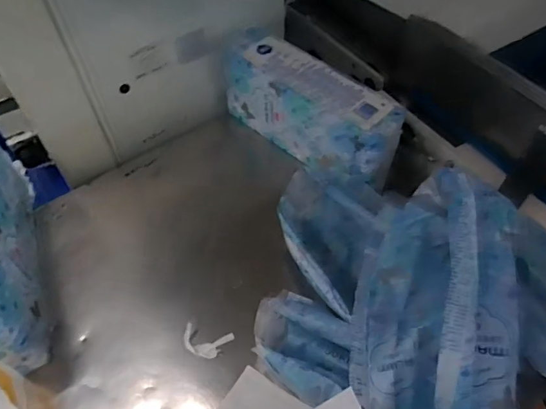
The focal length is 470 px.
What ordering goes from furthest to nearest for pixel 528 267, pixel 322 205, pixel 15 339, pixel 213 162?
pixel 213 162 > pixel 322 205 > pixel 528 267 > pixel 15 339

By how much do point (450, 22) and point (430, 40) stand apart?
0.564 ft

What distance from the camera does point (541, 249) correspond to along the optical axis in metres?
0.680

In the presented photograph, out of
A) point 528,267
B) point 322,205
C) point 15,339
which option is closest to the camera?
point 15,339

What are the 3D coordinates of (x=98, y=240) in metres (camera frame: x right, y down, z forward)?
(-0.334, 0.069, 0.900)

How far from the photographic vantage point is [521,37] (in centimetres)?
88.9

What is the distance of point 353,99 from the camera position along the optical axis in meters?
0.729

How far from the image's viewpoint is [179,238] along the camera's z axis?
1032 millimetres

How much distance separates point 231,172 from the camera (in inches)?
38.75

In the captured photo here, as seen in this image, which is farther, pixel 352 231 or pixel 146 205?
pixel 146 205

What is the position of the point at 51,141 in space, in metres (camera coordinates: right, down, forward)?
(-0.382, -0.108, 0.810)

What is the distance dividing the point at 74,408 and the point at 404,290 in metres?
0.476

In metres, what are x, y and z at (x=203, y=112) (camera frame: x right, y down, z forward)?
(-0.136, -0.181, 0.920)

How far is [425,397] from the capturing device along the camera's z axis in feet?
1.791

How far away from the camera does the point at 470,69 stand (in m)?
0.714

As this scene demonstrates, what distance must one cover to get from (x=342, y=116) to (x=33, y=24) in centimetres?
45.8

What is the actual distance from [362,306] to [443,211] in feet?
0.530

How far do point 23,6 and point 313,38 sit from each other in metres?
0.556

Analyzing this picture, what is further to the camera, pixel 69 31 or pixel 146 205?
pixel 146 205

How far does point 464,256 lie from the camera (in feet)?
1.740

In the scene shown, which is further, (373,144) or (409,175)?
(409,175)

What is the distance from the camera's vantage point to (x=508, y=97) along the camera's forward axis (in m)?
0.666

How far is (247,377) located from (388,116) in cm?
43.2
